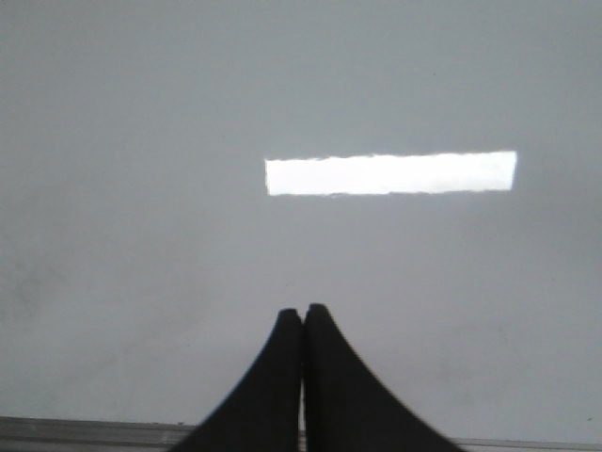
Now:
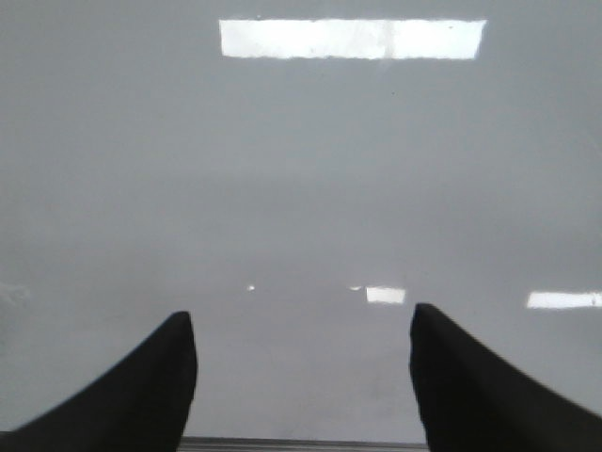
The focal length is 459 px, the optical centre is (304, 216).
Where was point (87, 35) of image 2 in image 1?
[158, 42]
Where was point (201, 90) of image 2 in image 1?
[255, 79]
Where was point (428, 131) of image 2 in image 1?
[477, 102]
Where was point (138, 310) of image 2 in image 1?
[179, 278]
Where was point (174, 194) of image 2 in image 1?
[224, 167]
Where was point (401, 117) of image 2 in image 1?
[448, 91]
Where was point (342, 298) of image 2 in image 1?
[400, 264]
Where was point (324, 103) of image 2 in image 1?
[371, 83]
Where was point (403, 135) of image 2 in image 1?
[453, 106]
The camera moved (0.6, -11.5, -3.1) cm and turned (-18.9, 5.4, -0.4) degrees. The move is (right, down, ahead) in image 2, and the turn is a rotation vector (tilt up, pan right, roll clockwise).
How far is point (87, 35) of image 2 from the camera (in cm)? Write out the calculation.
In image 1: (158, 42)
Lens distortion: small
Without the rotation = (158, 42) rotated by (18.9, -5.4, 0.4) degrees = (72, -179)
Parallax in y = -179 - 35 = -214 px
Pixels from centre = -179 - 216 = -395 px
Depth = (focal length * move down - pixels from centre * move ahead) / parallax = (459 * (-11.5) - (-395) * (-3.1)) / (-214) = (-5278.5 - 1224.5) / (-214) = -6503 / (-214) = 30.4 cm
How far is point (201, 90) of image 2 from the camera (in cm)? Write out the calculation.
In image 1: (255, 79)
Lens distortion: small
Without the rotation = (255, 79) rotated by (18.9, -5.4, 0.4) degrees = (199, -117)
Parallax in y = -117 - 90 = -207 px
Pixels from centre = -117 - 216 = -333 px
Depth = (focal length * move down - pixels from centre * move ahead) / parallax = (459 * (-11.5) - (-333) * (-3.1)) / (-207) = (-5278.5 - 1032.3) / (-207) = -6310.8 / (-207) = 30.5 cm
